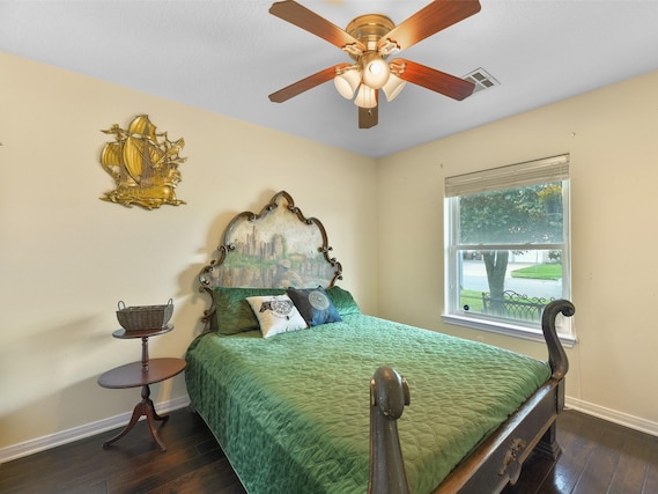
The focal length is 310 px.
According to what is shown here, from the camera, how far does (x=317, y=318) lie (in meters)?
2.76

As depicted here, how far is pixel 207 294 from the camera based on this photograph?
110 inches

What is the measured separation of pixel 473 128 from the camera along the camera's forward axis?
3.07 metres

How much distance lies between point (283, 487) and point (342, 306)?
2.05 metres

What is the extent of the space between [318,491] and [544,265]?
8.48ft

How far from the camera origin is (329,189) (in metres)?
3.66

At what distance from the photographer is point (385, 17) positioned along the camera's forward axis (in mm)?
1604

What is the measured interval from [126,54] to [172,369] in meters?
2.10

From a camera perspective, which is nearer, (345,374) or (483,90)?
(345,374)

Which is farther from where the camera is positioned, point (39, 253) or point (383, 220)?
point (383, 220)

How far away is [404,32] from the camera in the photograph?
1.37m

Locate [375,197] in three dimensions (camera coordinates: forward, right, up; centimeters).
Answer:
(413, 64, 67)

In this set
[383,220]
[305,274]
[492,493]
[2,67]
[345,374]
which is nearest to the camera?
[492,493]

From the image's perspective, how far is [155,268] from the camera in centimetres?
254

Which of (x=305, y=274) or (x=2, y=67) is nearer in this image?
(x=2, y=67)

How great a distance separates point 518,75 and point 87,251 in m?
3.34

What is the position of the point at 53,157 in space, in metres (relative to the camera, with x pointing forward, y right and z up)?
(2.19, -1.87, 0.61)

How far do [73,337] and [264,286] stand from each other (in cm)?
144

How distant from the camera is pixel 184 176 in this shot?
2688 mm

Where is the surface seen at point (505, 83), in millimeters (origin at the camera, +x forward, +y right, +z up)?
(2251, 1333, 1225)

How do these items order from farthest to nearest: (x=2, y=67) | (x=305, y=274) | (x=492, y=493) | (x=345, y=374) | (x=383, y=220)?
(x=383, y=220) > (x=305, y=274) > (x=2, y=67) > (x=345, y=374) > (x=492, y=493)

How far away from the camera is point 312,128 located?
10.4ft

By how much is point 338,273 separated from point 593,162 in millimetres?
2539
